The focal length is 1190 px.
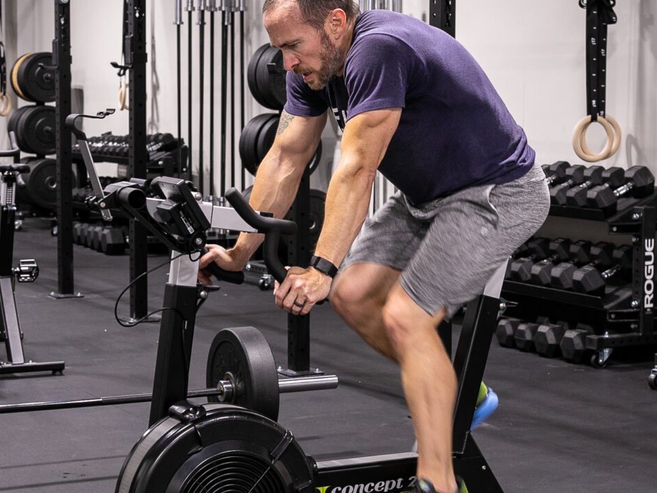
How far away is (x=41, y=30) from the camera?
12.3 meters

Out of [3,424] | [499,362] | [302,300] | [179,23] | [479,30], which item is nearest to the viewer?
[302,300]

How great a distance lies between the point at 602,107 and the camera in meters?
5.69

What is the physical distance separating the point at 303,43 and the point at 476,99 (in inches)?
14.9

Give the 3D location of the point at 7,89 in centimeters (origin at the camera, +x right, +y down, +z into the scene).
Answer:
(-356, -174, 1338)

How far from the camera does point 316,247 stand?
2226mm

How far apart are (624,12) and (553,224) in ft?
3.55

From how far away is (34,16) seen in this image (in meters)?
12.4

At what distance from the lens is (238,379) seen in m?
2.76

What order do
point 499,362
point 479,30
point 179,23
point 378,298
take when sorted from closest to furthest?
point 378,298
point 499,362
point 479,30
point 179,23

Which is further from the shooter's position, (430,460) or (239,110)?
(239,110)

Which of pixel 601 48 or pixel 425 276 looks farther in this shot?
pixel 601 48

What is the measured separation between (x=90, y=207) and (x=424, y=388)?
750mm

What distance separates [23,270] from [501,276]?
3.00 meters

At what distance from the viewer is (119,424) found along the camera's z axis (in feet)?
13.7

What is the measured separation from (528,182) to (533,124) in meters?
3.81

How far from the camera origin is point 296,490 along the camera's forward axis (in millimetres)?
2376

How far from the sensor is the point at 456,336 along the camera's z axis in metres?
5.85

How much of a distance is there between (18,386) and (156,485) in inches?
109

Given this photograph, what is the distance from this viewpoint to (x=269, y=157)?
2616mm

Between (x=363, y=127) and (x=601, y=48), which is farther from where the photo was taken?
(x=601, y=48)

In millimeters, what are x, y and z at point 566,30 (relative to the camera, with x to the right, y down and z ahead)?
(1206, -1093, 5999)

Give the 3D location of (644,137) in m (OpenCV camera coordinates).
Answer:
(1.50, -0.52, 5.60)
